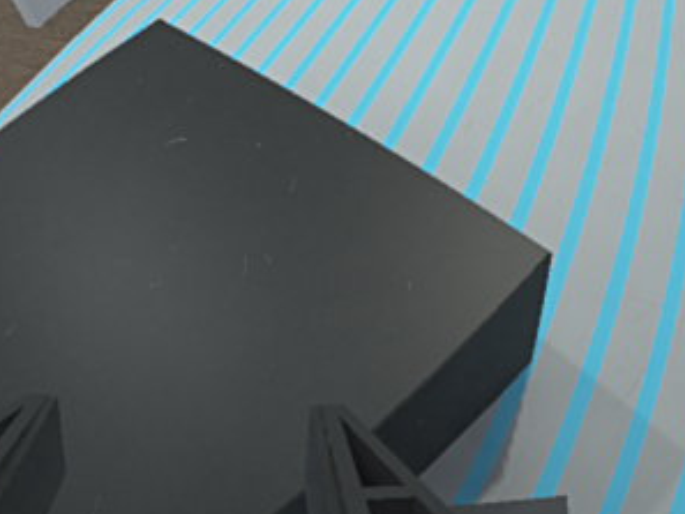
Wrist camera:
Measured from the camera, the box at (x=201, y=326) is 0.18m away.
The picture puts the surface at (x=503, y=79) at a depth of 0.31m.
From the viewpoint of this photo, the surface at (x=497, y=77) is 0.31m away.
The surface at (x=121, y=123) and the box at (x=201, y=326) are 0.10m apart.
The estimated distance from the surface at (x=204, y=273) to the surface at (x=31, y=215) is 0.08m.
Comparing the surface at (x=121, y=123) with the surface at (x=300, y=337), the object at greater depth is the surface at (x=121, y=123).
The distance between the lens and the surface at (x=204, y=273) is 0.19m.
